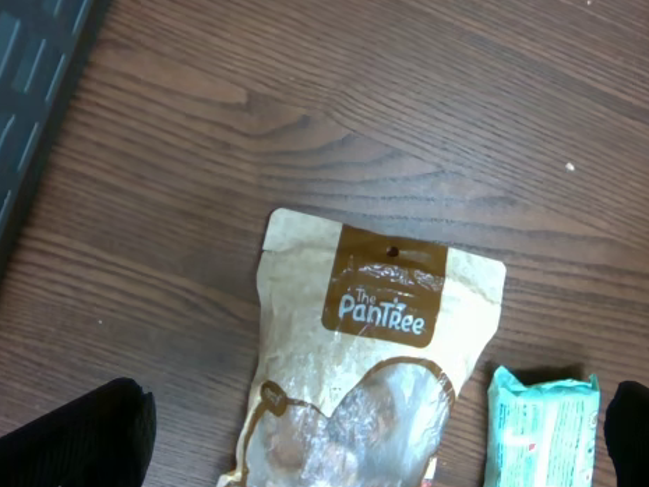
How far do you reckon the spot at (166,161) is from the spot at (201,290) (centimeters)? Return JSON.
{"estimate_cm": 8.3}
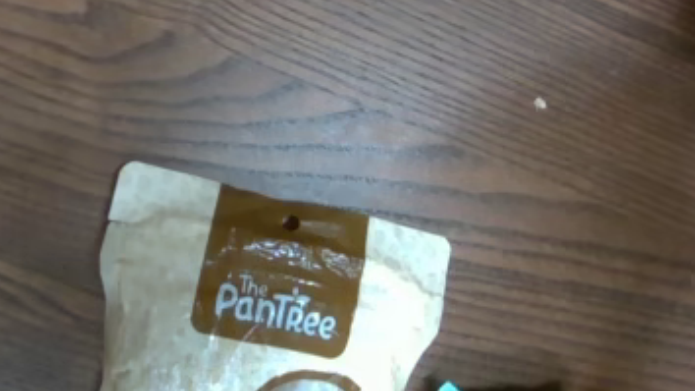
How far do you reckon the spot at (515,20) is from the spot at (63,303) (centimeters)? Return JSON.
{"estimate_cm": 25.1}
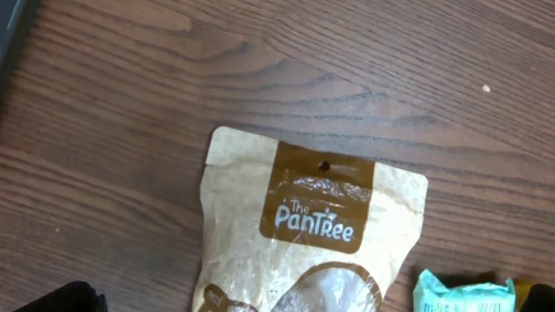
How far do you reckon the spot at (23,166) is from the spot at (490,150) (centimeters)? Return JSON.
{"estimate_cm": 33.2}
